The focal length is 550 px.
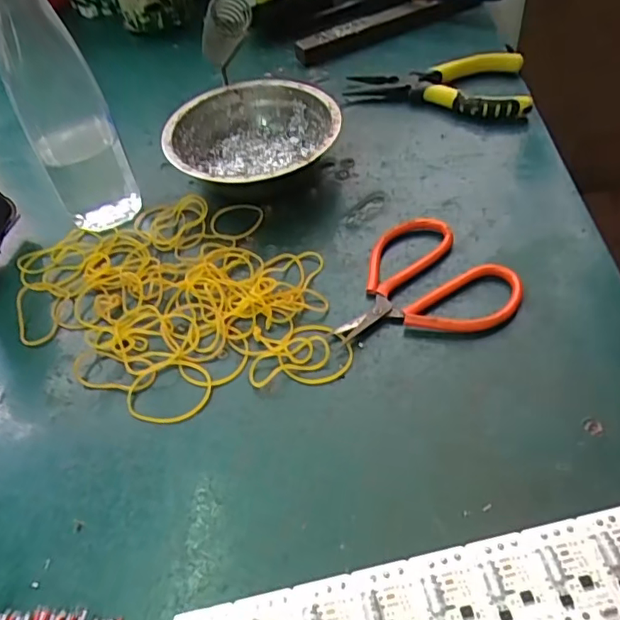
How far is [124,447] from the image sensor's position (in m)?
0.29

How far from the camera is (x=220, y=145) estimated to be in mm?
425

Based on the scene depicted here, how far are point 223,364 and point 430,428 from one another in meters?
0.12

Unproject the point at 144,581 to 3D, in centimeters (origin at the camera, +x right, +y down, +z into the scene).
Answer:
(-7.3, 12.0, 24.3)

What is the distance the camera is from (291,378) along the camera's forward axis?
0.30 metres

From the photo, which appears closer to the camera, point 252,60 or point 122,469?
point 122,469

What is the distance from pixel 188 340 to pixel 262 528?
0.12 m

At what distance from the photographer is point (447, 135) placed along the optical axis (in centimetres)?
42.9

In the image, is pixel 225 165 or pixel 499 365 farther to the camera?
pixel 225 165

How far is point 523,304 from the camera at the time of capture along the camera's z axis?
319 millimetres

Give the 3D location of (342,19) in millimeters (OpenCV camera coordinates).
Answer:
(31, -276, 522)

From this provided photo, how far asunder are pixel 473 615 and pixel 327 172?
0.30 meters

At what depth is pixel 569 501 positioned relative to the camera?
0.25 meters

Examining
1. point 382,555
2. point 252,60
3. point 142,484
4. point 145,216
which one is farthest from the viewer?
point 252,60

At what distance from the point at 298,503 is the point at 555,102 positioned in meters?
0.64

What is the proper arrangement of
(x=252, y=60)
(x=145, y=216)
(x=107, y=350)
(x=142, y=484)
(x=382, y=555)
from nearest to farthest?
(x=382, y=555) < (x=142, y=484) < (x=107, y=350) < (x=145, y=216) < (x=252, y=60)

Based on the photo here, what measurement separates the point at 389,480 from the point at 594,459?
0.320 ft

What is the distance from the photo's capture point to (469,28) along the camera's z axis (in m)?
0.50

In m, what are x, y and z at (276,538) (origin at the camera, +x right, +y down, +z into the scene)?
(-0.015, 0.104, 0.251)

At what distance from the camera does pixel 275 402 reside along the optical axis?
0.969 ft

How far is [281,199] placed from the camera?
0.40 metres

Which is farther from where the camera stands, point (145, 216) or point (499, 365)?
point (145, 216)

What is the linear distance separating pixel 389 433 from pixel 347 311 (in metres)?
0.08
